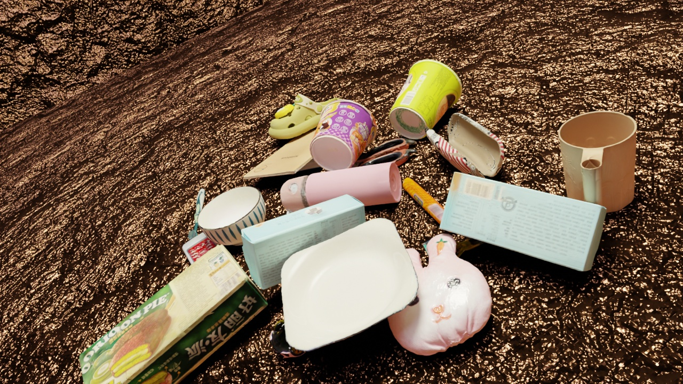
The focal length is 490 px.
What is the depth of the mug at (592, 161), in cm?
60.3
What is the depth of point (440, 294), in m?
0.549
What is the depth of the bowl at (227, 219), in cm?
84.2
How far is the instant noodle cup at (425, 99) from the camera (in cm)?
92.2
